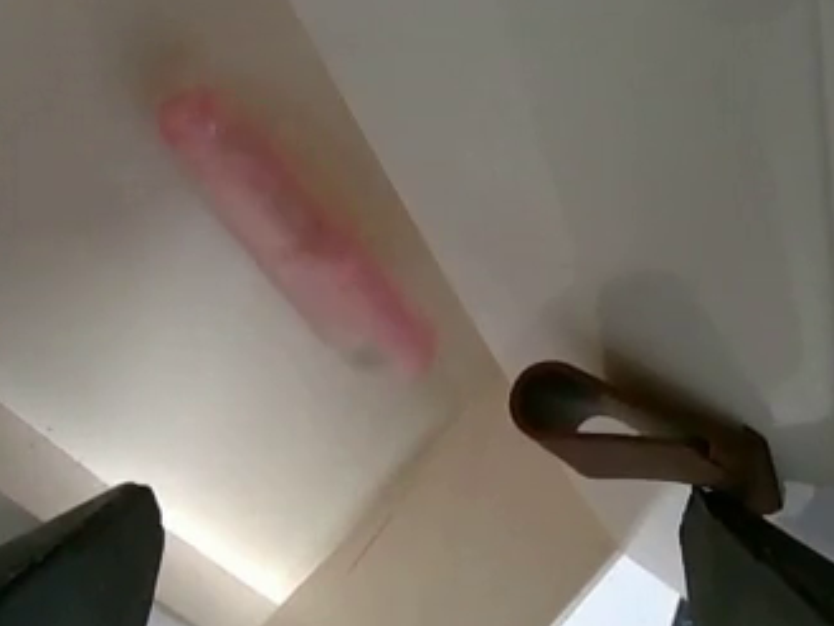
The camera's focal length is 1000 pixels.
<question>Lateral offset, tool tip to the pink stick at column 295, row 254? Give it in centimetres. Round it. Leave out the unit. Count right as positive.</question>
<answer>-3</answer>
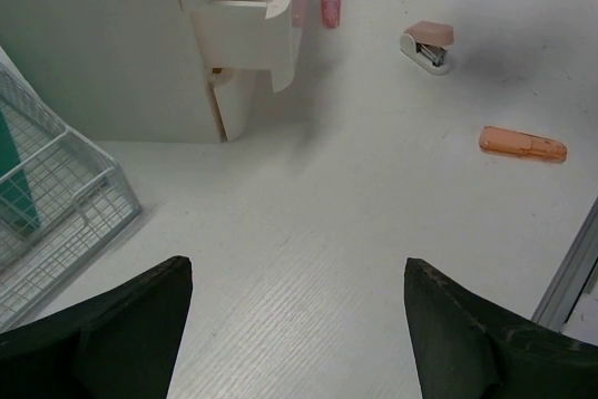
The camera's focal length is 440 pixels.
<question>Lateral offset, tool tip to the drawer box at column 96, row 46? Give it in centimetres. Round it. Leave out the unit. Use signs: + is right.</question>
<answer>-17</answer>
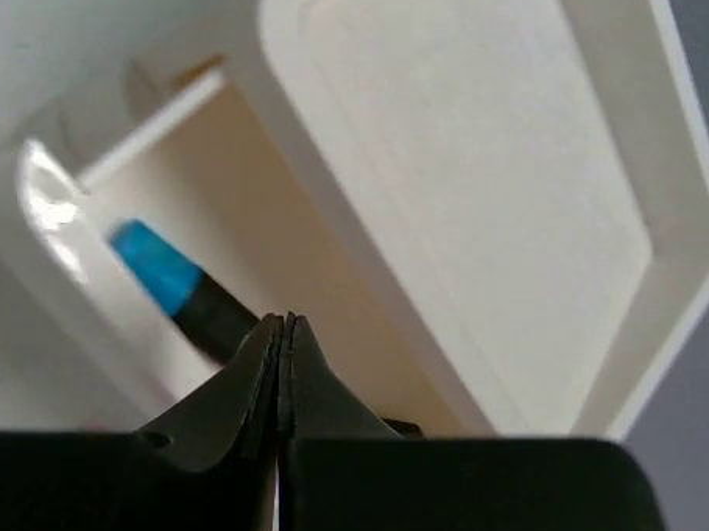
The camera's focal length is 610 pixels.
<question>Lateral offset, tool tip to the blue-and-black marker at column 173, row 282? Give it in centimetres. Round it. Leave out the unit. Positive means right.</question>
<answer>-5</answer>
